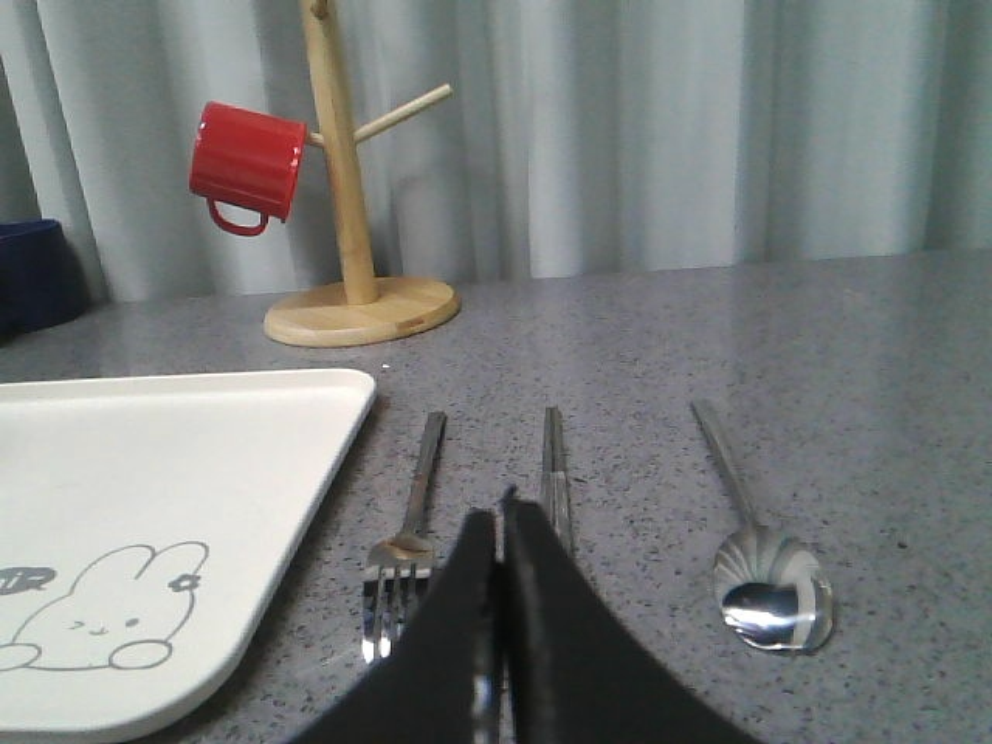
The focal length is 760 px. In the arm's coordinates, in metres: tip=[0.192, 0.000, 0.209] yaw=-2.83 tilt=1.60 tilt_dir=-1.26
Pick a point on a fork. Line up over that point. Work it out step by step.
Fork: at (400, 561)
Going straight down, the gripper lands: below the image
Offset right in the image ≈ -0.043 m
Offset up in the image ≈ 0.126 m
Image right, in the arm's axes = (cos(yaw), sin(yaw)) = (cos(-2.83), sin(-2.83)) = (-0.952, -0.307)
Image up, in the arm's axes = (-sin(yaw), cos(yaw)) = (0.307, -0.952)
Move = offset right × image right + offset up × image up = -0.043 × (-0.952, -0.307) + 0.126 × (0.307, -0.952) = (0.080, -0.107) m
Goal = tip + move = (0.192, 0.000) + (0.080, -0.107) = (0.272, -0.107) m
Distance to move = √(0.080² + (-0.107)²) = 0.134 m
Lined up already (within 0.02 m)? 0.134 ≥ 0.02, so no
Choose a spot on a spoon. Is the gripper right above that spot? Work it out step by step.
Spoon: at (772, 592)
Going straight down, the gripper lands: below the image
Offset right in the image ≈ 0.079 m
Offset up in the image ≈ 0.112 m
Image right, in the arm's axes = (cos(yaw), sin(yaw)) = (cos(-2.83), sin(-2.83)) = (-0.952, -0.307)
Image up, in the arm's axes = (-sin(yaw), cos(yaw)) = (0.307, -0.952)
Move = offset right × image right + offset up × image up = 0.079 × (-0.952, -0.307) + 0.112 × (0.307, -0.952) = (-0.041, -0.131) m
Goal = tip + move = (0.192, 0.000) + (-0.041, -0.131) = (0.151, -0.131) m
Distance to move = √((-0.041)² + (-0.131)²) = 0.137 m
Lined up (within 0.02 m)? 0.137 ≥ 0.02, so no
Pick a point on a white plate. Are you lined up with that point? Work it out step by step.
White plate: at (160, 496)
Going straight down, the gripper lands: below the image
Offset right in the image ≈ -0.167 m
Offset up in the image ≈ 0.213 m
Image right, in the arm's axes = (cos(yaw), sin(yaw)) = (cos(-2.83), sin(-2.83)) = (-0.952, -0.307)
Image up, in the arm's axes = (-sin(yaw), cos(yaw)) = (0.307, -0.952)
Move = offset right × image right + offset up × image up = -0.167 × (-0.952, -0.307) + 0.213 × (0.307, -0.952) = (0.224, -0.152) m
Goal = tip + move = (0.192, 0.000) + (0.224, -0.152) = (0.416, -0.152) m
Distance to move = √(0.224² + (-0.152)²) = 0.271 m
Lined up (within 0.02 m)? 0.271 ≥ 0.02, so no
